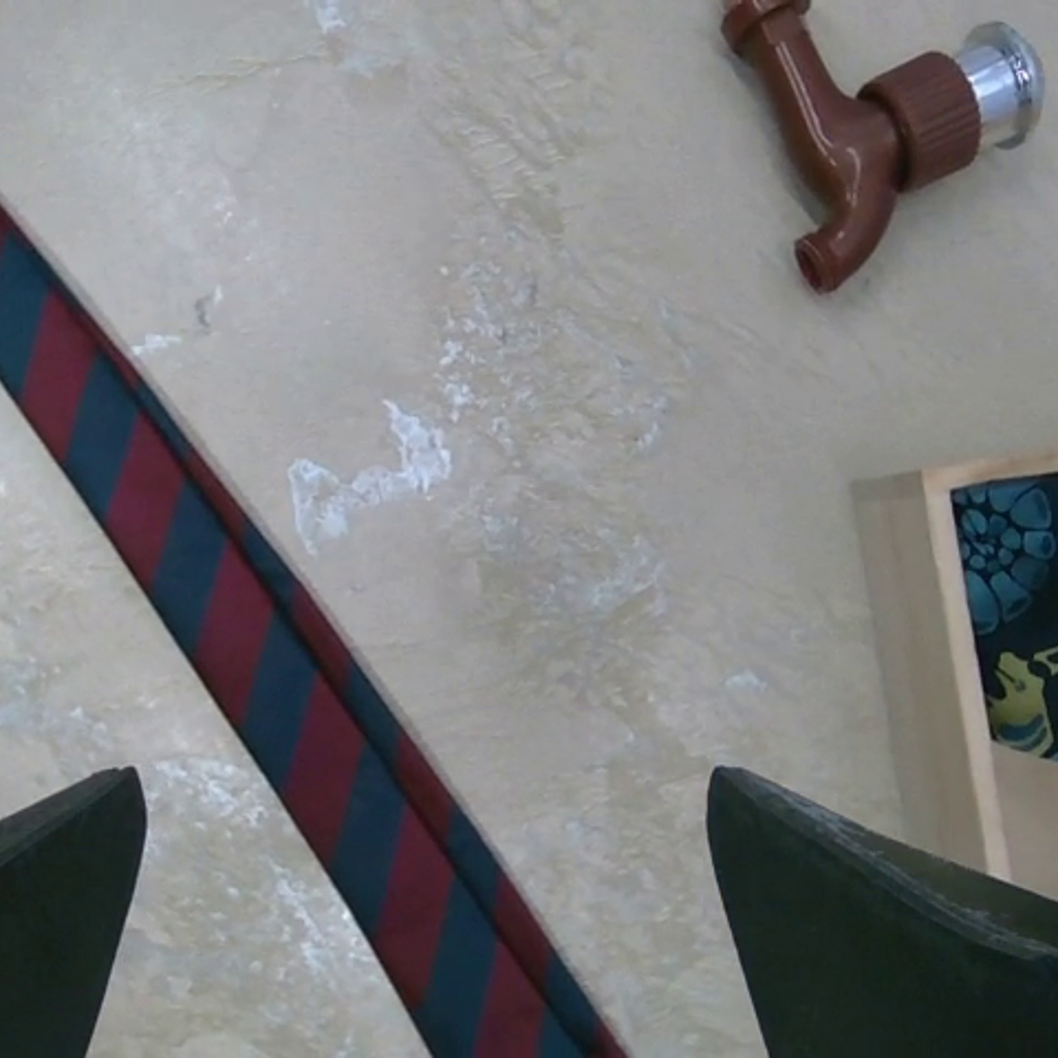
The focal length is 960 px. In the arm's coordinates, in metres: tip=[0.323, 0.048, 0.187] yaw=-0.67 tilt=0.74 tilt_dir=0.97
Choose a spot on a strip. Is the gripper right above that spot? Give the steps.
Strip: at (481, 979)
Spot straight below the gripper: (455, 652)
Offset right in the image ≈ 0.008 m
Offset up in the image ≈ -0.108 m
Image right, in the arm's axes = (cos(yaw), sin(yaw)) = (cos(-0.67), sin(-0.67)) = (0.784, -0.621)
Image up, in the arm's axes = (-sin(yaw), cos(yaw)) = (0.621, 0.784)
Move = offset right × image right + offset up × image up = 0.008 × (0.784, -0.621) + (-0.108) × (0.621, 0.784) = (-0.061, -0.090) m
New position = tip + move = (0.323, 0.048) + (-0.061, -0.090) = (0.262, -0.042) m
Distance to move = √((-0.061)² + (-0.090)²) = 0.109 m
Lined up (within 0.02 m)? 0.109 ≥ 0.02, so no
